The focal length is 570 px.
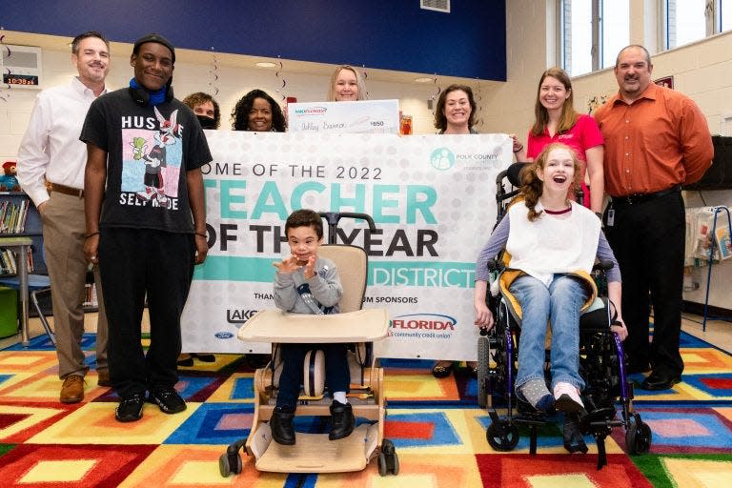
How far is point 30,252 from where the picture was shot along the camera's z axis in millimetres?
5227

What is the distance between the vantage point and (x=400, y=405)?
2711mm

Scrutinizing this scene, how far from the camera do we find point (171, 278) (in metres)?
2.56

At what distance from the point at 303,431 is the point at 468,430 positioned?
692 mm

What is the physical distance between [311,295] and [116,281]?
91 cm

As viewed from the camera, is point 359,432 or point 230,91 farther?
point 230,91

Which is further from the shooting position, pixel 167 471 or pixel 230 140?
pixel 230 140

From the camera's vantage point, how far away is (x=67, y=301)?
9.23 ft

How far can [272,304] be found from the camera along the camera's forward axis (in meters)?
3.11

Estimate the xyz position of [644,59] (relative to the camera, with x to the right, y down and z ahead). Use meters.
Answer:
(1.47, -0.97, 3.01)

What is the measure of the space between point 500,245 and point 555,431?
82cm

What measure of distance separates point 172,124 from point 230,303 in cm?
106

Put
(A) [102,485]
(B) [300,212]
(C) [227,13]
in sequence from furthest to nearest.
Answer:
(C) [227,13]
(B) [300,212]
(A) [102,485]

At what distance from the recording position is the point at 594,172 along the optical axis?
9.76 feet

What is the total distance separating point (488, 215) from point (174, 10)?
4.94 metres

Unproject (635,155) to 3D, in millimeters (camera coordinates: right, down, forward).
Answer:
(1426, -467, 3014)

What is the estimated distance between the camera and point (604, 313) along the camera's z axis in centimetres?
216

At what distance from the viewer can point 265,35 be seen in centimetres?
673

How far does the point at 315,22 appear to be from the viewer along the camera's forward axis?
697cm

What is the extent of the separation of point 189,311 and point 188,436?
969mm

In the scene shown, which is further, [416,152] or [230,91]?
[230,91]

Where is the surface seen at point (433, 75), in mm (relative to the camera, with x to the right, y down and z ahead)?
(905, -2266, 7664)

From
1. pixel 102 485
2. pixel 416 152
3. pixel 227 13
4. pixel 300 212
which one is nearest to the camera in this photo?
pixel 102 485
